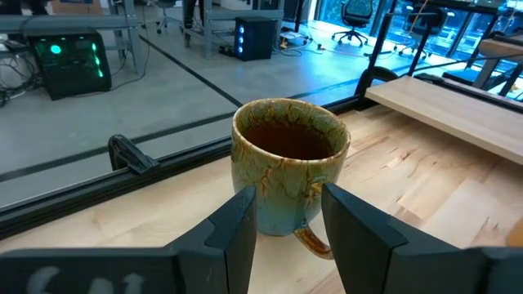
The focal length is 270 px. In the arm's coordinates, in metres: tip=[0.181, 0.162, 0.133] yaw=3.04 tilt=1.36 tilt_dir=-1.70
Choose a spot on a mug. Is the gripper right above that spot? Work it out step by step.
Mug: pixel (290, 175)
Spot straight below the gripper: below the picture
Error right in the picture ≈ 0.013 m
Error up in the picture ≈ 0.068 m
Picture right, in the arm's axes = (cos(yaw), sin(yaw)) = (cos(3.04), sin(3.04)) = (-0.995, 0.101)
Picture up, in the arm's axes = (-sin(yaw), cos(yaw)) = (-0.101, -0.995)
Move = error right × picture right + error up × picture up = 0.013 × (-0.995, 0.101) + 0.068 × (-0.101, -0.995) = (-0.020, -0.066) m
Goal = tip + move = (0.181, 0.162) + (-0.020, -0.066) = (0.161, 0.096) m
Length of the move = √((-0.020)² + (-0.066)²) = 0.069 m
Lined up (within 0.02 m)? 0.069 ≥ 0.02, so no
